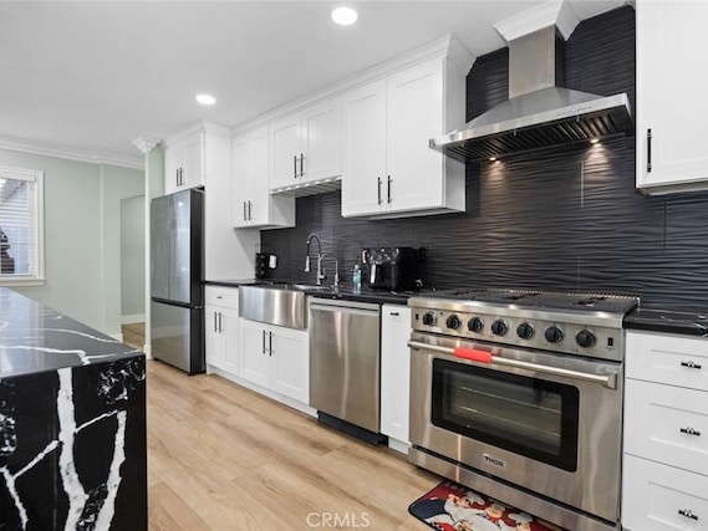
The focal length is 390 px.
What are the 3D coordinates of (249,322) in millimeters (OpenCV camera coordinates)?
(-926, 507, 3481)

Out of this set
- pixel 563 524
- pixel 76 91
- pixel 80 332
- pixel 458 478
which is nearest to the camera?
pixel 80 332

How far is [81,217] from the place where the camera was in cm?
534

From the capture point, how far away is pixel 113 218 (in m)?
5.57

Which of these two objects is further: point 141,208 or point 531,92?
point 141,208

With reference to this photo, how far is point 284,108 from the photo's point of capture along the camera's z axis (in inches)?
140

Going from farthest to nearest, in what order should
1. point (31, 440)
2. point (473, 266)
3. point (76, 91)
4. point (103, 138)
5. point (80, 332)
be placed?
point (103, 138)
point (76, 91)
point (473, 266)
point (80, 332)
point (31, 440)

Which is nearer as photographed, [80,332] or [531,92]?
[80,332]

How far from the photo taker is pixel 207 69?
2.87 m

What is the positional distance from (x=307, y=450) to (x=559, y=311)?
169cm

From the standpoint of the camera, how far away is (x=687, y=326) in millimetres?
1439

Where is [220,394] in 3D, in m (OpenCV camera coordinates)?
(-1.17, 1.14, 3.47)

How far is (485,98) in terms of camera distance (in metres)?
2.62

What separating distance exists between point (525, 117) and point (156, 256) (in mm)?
4027

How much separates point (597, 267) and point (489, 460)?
3.95 feet

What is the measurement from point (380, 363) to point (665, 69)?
6.72 feet

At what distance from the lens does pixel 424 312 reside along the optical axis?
213 cm

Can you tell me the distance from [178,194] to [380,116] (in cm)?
241

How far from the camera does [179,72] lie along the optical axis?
292cm

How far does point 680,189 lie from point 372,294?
1693 mm

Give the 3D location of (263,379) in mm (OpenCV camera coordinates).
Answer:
(-771, 972, 3336)

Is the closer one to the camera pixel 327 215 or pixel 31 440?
pixel 31 440

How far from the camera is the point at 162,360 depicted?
443cm
